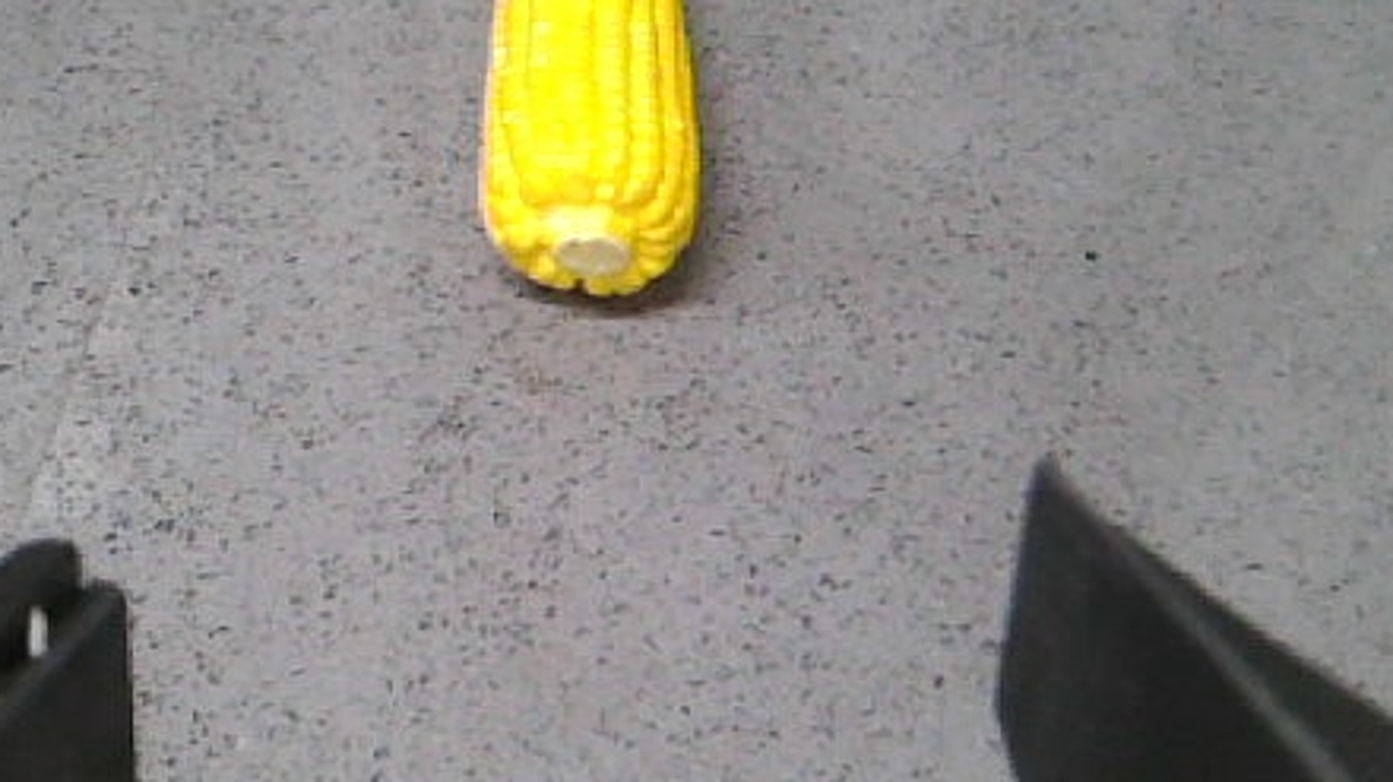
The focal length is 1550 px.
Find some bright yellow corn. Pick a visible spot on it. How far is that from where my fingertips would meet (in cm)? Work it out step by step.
Where the fingertips would meet: at (568, 640), depth ≈ 11.7 cm
Bright yellow corn: at (590, 131), depth ≈ 34.9 cm
Ahead = object depth - fingertip depth = 34.9 - 11.7 = 23.2 cm
Right of the fingertips ≈ 1.1 cm
Down from the fingertips ≈ -5.0 cm
Straight-line distance = sqrt(ahead^2 + right^2 + down^2) = sqrt(23.2^2 + 1.1^2 + (-5.0)^2) = 23.8 cm
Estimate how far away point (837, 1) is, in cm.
46.2
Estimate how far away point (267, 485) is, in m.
0.329
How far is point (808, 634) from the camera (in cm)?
31.2
